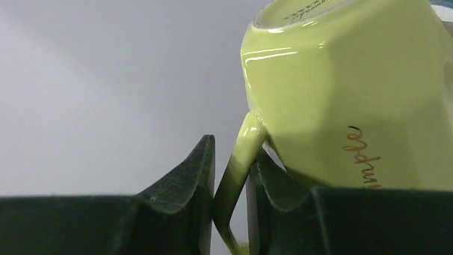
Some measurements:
**Question:** Suppose the cream mug at (357, 96) and the handle at (251, 137) swapped positions. From the camera's view, which side of the handle at (251, 137) would the cream mug at (357, 96) sit on, left or right?
**Answer:** Left

**Question:** To increase the gap between the cream mug at (357, 96) and the handle at (251, 137) by moving only the cream mug at (357, 96), do I sweep it right or left in the image?
**Answer:** Right

